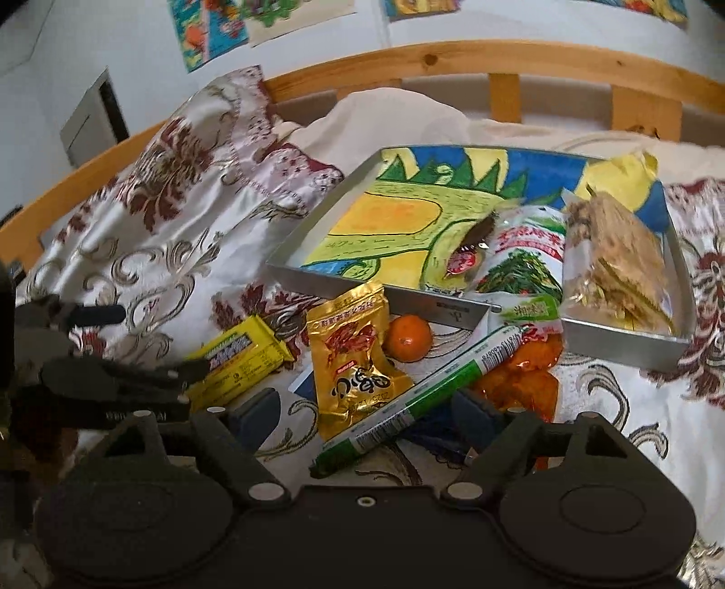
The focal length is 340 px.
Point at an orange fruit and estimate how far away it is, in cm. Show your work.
Position in the image: (408, 340)
Edge pixels: (402, 361), (417, 316)
Size in pixels = √((417 - 402)² + (361 - 316)²) = 47 px
Actual size ≈ 3.3 cm
Depth = focal length · actual size / size in pixels = 340 · 3.3 / 47 = 23.9 cm
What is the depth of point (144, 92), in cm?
72.5
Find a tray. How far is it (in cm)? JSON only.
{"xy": [532, 176], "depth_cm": 33.2}
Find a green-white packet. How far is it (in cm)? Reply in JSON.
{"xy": [479, 359], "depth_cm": 17.8}
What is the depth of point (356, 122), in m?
0.435
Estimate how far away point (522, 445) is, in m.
0.072
